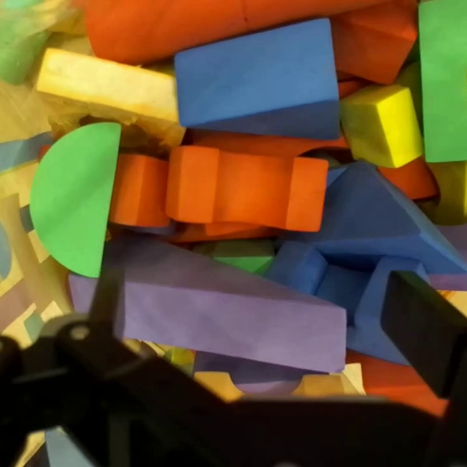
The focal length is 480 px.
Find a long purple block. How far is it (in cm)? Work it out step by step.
Pixel: (233, 318)
Opposite edges: (215, 354), (231, 267)
Span in the image = √((231 − 215)² + (354 − 267)²) = 88 px
Real span ≈ 4.8 cm
Depth = focal length × real span ÷ span in the image = 480 × 4.8 ÷ 88 = 26.2 cm
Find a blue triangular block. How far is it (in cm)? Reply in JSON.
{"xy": [376, 221], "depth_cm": 23.5}
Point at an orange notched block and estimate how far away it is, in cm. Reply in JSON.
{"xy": [250, 189], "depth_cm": 24.7}
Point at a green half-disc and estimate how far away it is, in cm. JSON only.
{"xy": [74, 201], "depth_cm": 24.0}
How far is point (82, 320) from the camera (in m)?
0.117
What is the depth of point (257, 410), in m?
0.086
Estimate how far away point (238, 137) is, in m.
0.253
